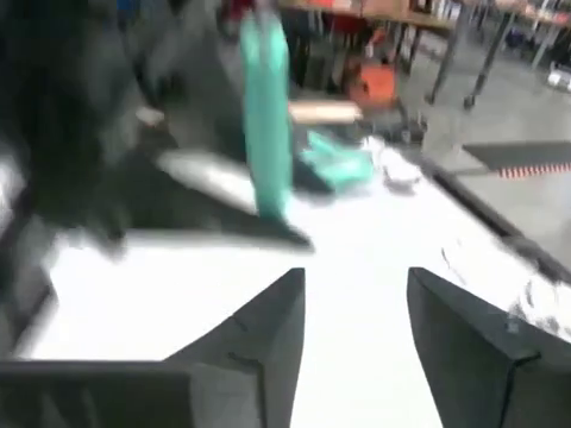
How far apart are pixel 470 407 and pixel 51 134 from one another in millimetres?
135

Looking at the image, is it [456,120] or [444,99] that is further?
[444,99]

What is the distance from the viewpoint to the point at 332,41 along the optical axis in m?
3.018

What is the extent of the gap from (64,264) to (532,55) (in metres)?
6.237

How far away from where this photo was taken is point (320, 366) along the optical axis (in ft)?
1.075

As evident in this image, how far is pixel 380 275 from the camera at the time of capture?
0.429 meters

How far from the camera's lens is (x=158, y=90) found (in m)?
0.152

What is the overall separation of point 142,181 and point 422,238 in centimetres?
43.5

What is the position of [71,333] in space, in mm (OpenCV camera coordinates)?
(-173, 97, 326)

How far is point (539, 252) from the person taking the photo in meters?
0.488

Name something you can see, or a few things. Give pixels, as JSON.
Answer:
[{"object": "teal bar", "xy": [265, 119]}]

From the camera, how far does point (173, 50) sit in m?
0.147

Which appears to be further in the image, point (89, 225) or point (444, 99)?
point (444, 99)

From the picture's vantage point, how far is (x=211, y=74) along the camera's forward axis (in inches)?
5.77

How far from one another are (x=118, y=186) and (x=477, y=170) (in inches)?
115.18

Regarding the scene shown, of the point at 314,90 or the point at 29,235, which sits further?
the point at 314,90

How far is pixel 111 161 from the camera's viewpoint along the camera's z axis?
0.418 feet

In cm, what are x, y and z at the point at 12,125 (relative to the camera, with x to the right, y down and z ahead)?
(-8.4, -2.7, 12.5)
